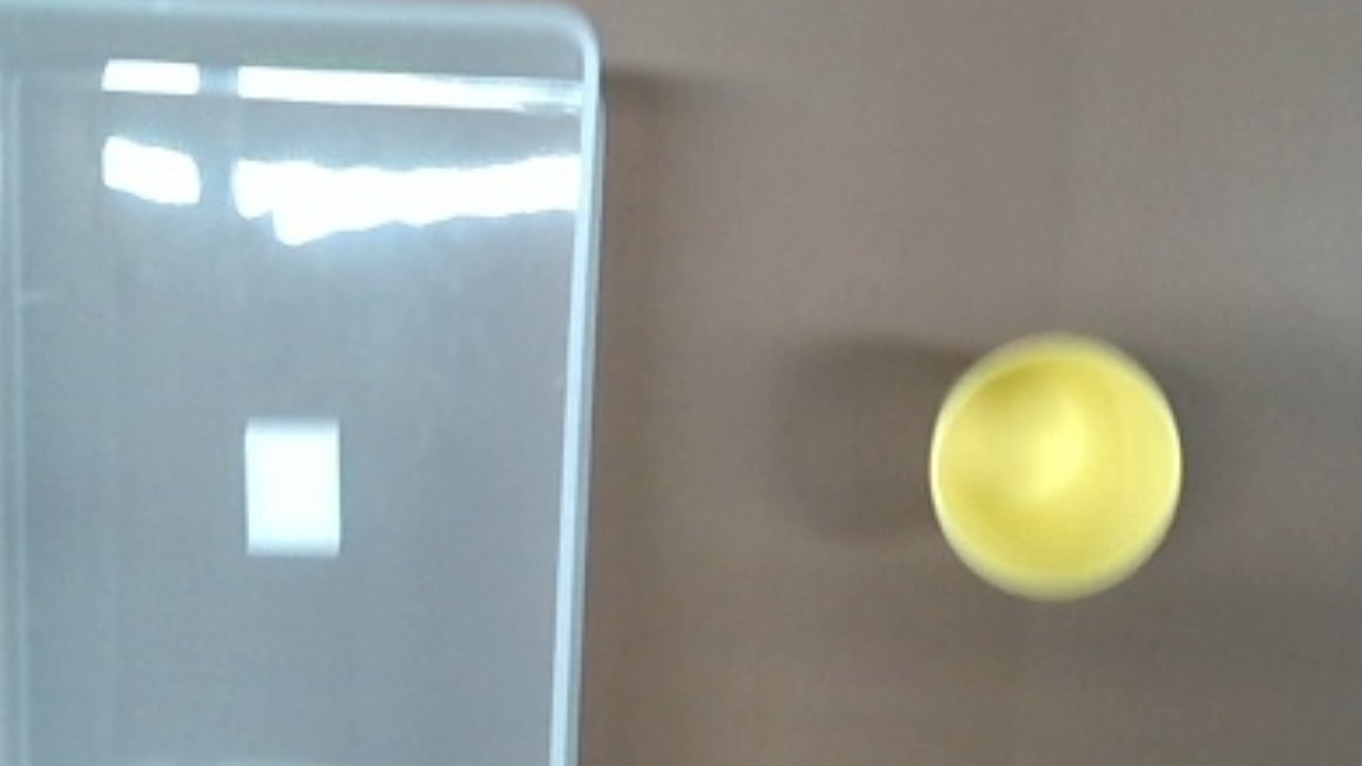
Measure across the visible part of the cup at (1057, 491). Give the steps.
Physical size ≈ 8.8 cm
Endpoints: (1057, 334), (1057, 599)
Apparent size = 599 − 334 = 265 px
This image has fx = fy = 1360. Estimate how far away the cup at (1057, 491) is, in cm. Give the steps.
Distance = focal length × physical size ÷ apparent size = 1360 × 8.8 ÷ 265 = 45.2 cm
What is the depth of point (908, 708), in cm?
51.2
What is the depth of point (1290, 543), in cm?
50.0
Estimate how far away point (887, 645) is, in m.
0.51
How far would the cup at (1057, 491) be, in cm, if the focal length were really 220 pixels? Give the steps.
Distance = focal length × physical size ÷ apparent size = 220 × 8.8 ÷ 265 = 7.3 cm
